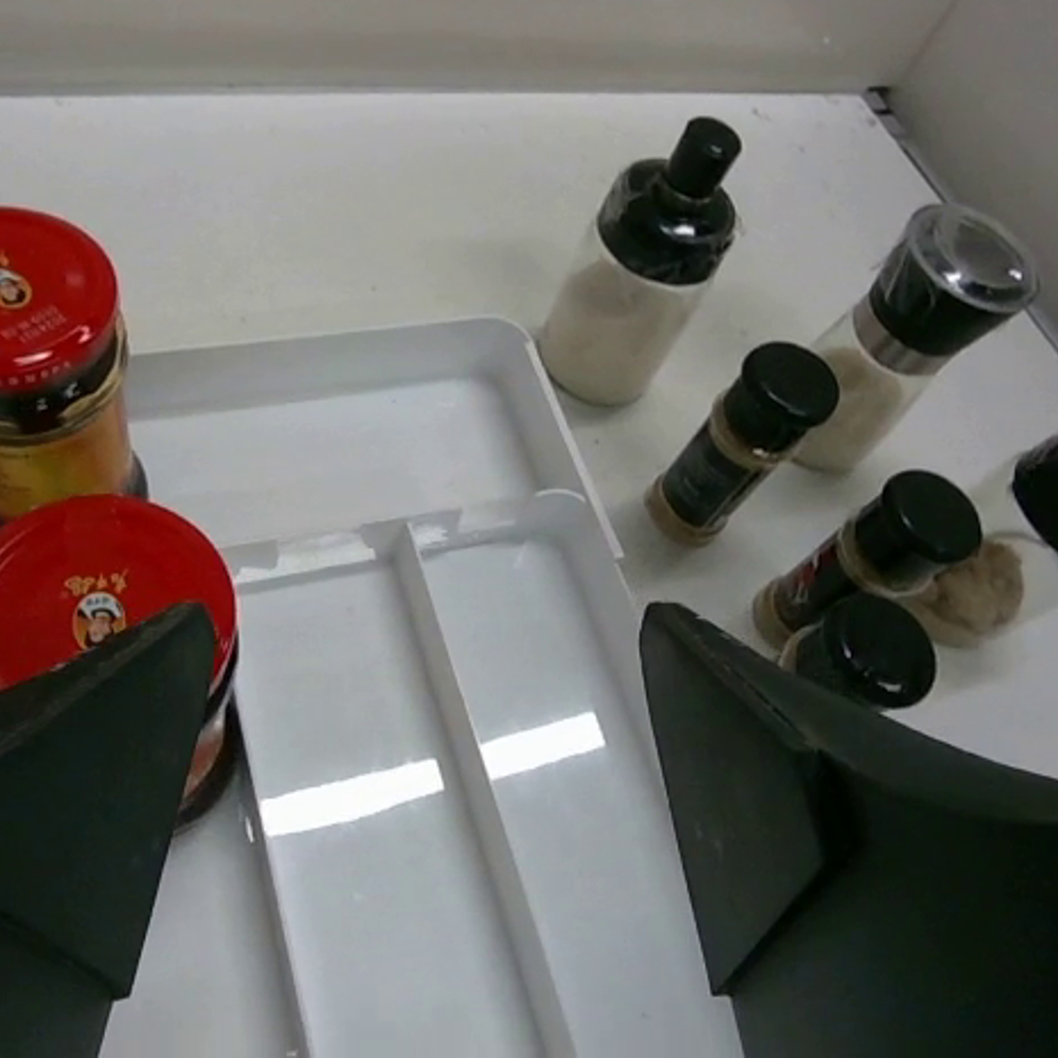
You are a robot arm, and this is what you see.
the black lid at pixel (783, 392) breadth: 45 mm
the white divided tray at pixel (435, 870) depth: 327 mm
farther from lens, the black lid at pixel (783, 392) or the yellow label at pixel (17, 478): the black lid
